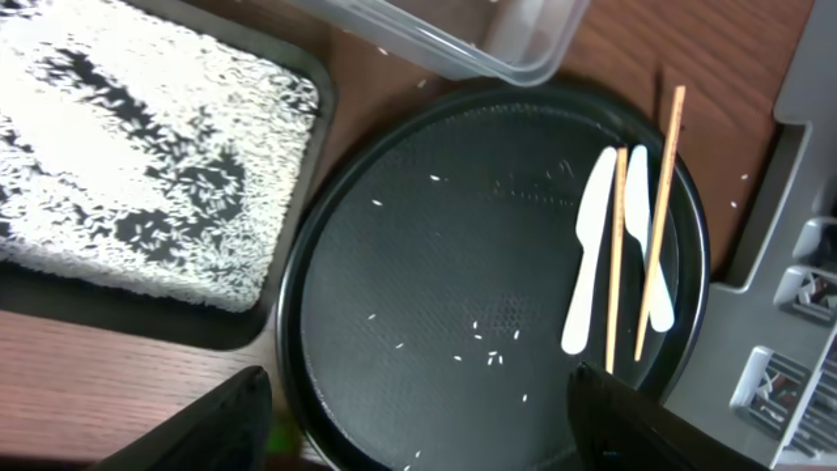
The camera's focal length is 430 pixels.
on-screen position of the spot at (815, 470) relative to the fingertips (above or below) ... below
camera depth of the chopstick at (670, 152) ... 12.8 inches
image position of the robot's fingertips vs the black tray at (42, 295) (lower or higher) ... lower
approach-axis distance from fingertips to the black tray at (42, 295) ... 5.3 inches
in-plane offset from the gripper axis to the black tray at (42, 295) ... left: 8.8 inches and down: 2.7 inches
